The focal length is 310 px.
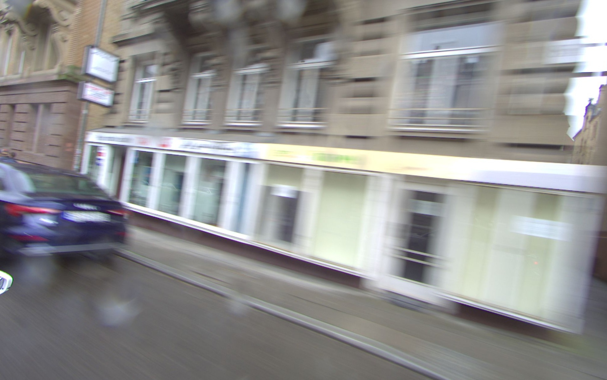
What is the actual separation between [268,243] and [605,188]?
46.8ft

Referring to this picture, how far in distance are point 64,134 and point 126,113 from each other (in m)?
4.06

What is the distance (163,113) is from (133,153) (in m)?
1.34

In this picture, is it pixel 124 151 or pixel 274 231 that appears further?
pixel 124 151

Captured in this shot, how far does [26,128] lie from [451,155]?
1691 cm

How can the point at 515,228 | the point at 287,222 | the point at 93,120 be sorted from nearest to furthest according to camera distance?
the point at 515,228 < the point at 287,222 < the point at 93,120

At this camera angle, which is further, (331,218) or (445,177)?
(331,218)

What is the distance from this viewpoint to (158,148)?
7.94m

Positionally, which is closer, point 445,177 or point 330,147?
point 445,177

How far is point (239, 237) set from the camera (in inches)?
251

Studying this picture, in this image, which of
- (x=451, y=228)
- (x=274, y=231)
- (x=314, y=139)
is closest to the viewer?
(x=451, y=228)

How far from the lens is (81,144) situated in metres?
12.2

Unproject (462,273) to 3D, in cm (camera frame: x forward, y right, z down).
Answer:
(459, 232, 106)

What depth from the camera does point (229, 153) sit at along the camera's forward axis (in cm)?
664

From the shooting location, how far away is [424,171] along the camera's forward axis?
4.60m

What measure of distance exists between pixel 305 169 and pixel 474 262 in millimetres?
3048

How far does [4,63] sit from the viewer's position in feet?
52.5

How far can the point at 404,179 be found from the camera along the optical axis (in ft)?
17.7

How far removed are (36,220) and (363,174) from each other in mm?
4638

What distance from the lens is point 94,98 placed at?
31.0 feet

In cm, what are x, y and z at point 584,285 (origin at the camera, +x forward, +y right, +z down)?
(994, 890, 266)

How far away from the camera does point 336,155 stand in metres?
5.33

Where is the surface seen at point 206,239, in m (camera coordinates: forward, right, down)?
(7.22, -2.26, 0.92)
